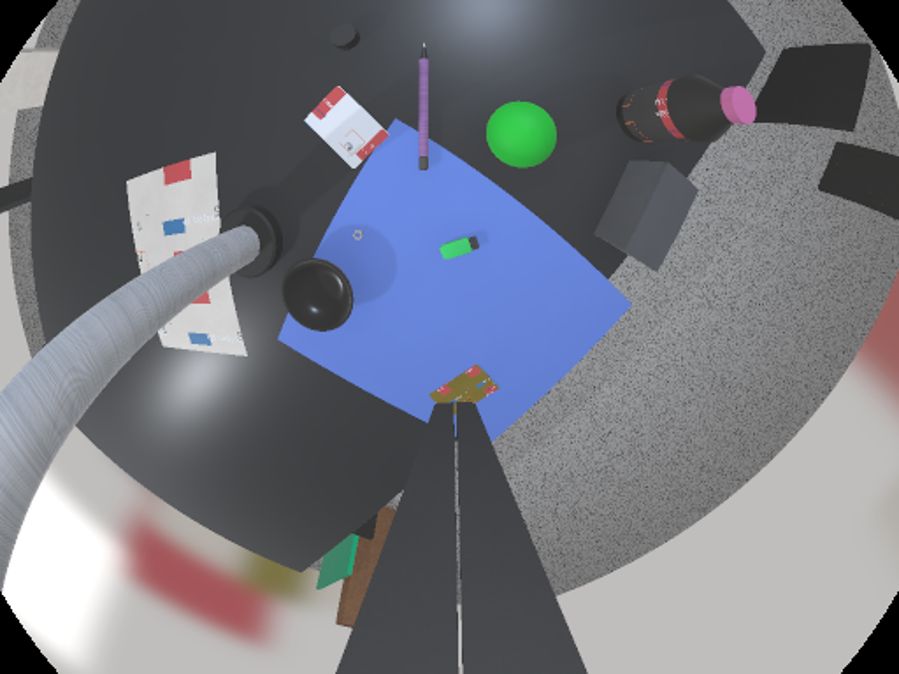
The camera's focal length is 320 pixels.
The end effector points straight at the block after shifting 18.5 cm to the right and 4.3 cm up.
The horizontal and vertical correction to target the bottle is 18.7 cm to the right and 14.0 cm up.
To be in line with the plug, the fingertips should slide 1.0 cm to the right.
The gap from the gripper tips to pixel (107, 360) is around 20.6 cm.
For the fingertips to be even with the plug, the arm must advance 26.9 cm.
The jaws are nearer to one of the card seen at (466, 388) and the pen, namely the pen.
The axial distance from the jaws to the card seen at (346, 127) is 28.1 cm.
